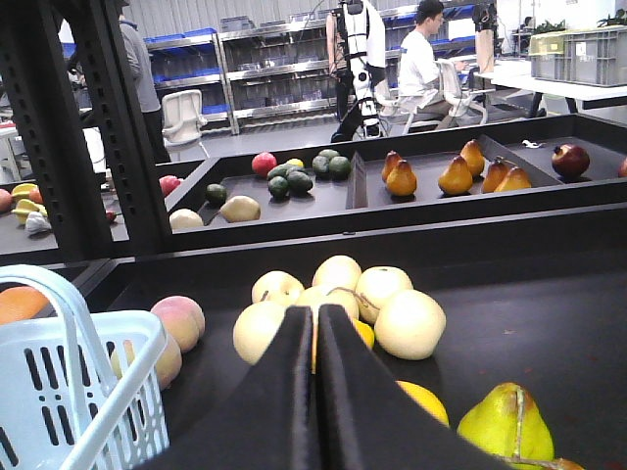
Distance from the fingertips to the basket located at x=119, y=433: 301 millimeters.
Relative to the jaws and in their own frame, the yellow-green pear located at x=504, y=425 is 153 millimeters to the right, 217 millimeters down and 197 millimeters forward.
